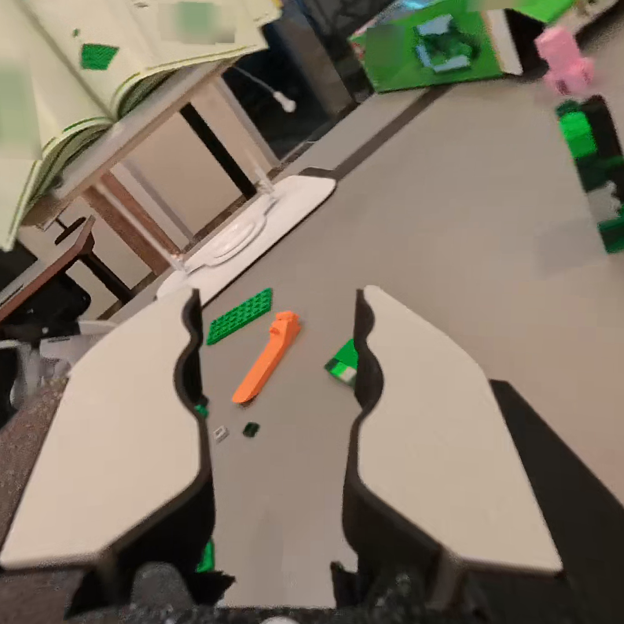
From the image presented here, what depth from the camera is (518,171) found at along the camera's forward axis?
0.303 m

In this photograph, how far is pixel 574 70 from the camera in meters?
0.328

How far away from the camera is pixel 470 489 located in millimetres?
73

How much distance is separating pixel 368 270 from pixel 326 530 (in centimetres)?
17.8

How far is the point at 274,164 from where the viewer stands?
3.904m

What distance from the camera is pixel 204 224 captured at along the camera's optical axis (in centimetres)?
393.5

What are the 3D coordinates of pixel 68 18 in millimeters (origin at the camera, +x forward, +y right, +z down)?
(380, -205, -244)

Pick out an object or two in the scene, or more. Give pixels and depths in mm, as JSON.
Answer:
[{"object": "flat green plate", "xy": [239, 316], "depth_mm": 375}]

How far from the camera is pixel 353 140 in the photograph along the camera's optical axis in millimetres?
560

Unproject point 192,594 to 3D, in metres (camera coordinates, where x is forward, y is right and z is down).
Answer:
(0.191, -0.052, 0.121)

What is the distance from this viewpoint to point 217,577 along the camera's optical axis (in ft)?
0.642

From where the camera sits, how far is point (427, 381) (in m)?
0.094

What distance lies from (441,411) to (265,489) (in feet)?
0.522
